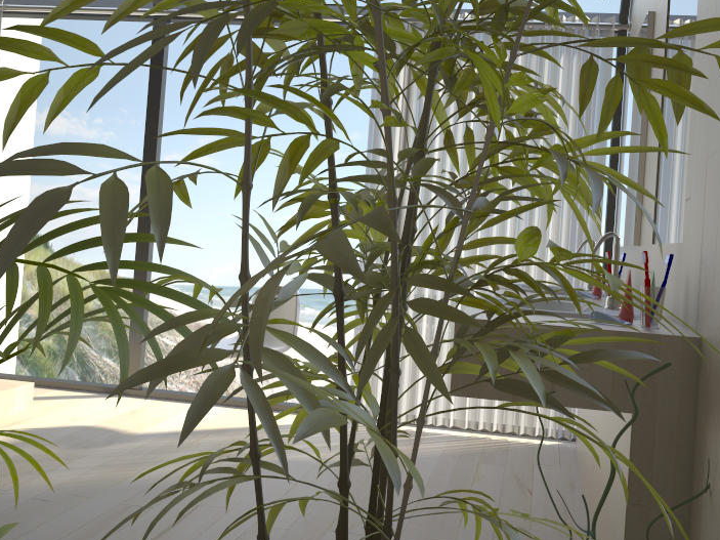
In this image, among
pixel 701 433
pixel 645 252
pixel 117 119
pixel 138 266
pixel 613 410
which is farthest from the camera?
pixel 117 119

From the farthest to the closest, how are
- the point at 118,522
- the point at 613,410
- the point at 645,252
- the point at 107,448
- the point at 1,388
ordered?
the point at 1,388 > the point at 107,448 > the point at 118,522 > the point at 645,252 > the point at 613,410

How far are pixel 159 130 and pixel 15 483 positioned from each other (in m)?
3.79

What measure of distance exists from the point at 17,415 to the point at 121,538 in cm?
181

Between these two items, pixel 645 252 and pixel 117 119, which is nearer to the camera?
pixel 645 252

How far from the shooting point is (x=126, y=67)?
663mm

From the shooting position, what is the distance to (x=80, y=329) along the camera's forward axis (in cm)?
90

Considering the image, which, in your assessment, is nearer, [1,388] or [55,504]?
[55,504]

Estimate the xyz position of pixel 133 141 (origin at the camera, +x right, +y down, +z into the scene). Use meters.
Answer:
(-3.62, -2.06, 14.59)

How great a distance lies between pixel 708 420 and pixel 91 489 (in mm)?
2216

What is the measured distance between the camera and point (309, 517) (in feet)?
10.0

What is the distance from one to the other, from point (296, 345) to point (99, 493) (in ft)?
8.61

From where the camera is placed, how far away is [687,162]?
2264mm

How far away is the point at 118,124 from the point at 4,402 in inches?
427

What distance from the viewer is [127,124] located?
14.5m

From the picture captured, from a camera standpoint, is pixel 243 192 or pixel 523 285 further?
pixel 523 285

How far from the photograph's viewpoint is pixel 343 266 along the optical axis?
0.59 meters

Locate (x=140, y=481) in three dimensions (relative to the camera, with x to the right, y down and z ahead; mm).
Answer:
(-794, 763, 3376)

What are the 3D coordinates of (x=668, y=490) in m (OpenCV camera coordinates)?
(0.66, 0.47, 1.95)

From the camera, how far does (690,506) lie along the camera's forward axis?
1.94 m

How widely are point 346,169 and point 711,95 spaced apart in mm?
13247

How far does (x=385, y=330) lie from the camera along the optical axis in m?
0.81

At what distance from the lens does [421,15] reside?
3.10ft
